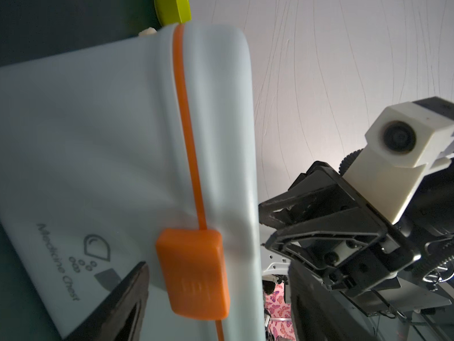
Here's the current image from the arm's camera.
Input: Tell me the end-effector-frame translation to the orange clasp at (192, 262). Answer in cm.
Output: left by 1.2, up by 0.6, forward by 0.1
